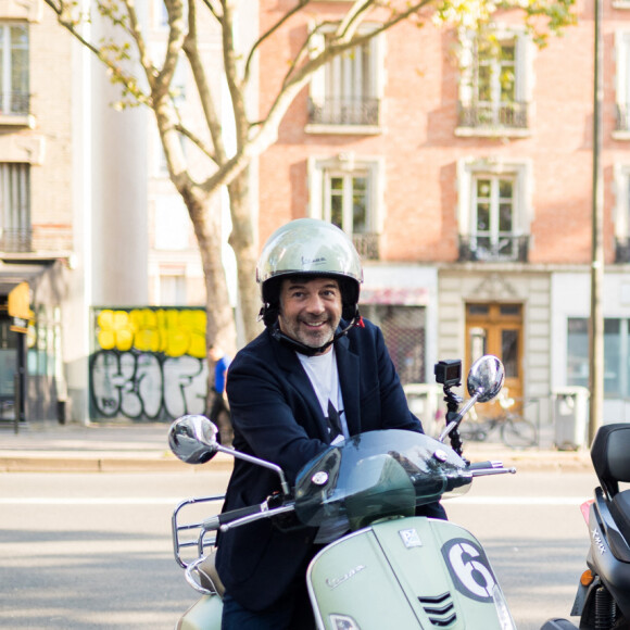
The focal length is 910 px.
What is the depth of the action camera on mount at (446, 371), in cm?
259.8
